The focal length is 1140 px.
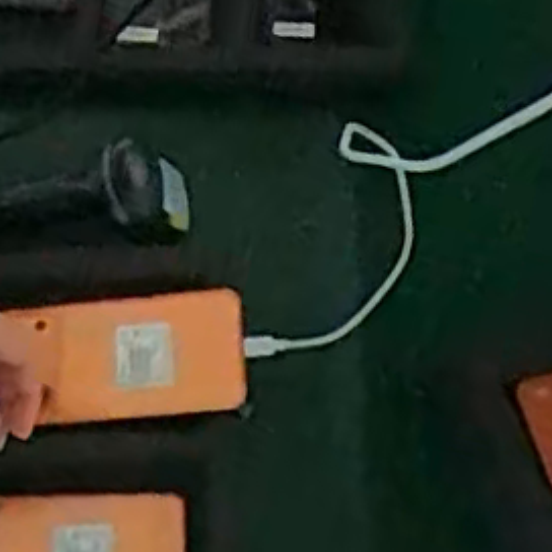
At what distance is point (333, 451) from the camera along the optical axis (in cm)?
73.3

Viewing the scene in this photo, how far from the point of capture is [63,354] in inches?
28.27

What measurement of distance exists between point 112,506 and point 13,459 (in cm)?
7.2

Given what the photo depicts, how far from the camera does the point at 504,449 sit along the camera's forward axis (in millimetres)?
750

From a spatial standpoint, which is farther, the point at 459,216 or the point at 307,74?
the point at 307,74

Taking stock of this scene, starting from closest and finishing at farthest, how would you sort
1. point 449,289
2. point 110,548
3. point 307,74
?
point 110,548
point 449,289
point 307,74

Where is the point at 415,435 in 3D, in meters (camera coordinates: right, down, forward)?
(0.090, 0.103, 0.747)

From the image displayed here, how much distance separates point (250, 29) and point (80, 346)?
0.316 m

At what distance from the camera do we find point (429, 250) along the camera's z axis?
0.753 metres

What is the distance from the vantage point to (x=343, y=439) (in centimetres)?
73.5

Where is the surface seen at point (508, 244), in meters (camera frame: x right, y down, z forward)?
(0.148, -0.020, 0.736)

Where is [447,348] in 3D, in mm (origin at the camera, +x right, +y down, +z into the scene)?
(112, 47, 756)

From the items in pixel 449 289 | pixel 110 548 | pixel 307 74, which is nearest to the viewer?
pixel 110 548

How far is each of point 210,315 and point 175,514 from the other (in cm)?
12.5

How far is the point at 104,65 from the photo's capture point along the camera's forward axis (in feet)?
2.887

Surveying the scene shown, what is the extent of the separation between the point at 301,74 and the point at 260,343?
0.829ft

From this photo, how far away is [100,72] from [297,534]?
388mm

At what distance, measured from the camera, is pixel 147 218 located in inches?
30.84

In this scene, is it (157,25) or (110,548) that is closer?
(110,548)

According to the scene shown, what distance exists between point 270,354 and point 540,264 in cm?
17.9

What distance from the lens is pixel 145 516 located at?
2.293ft

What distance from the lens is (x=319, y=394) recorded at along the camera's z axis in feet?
2.407

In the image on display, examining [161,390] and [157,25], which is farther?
[157,25]
